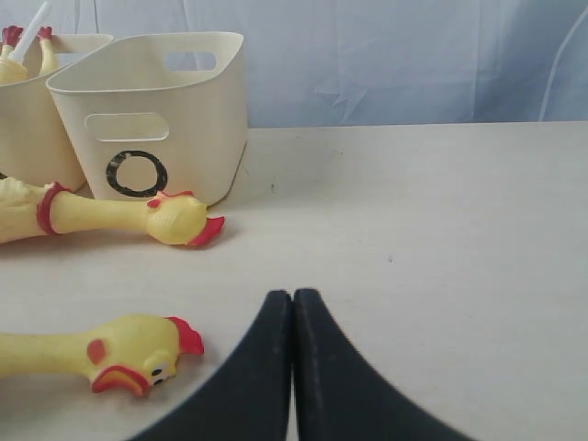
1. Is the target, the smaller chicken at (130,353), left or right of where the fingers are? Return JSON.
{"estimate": "left"}
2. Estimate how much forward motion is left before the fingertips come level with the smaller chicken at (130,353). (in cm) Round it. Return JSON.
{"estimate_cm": 15}
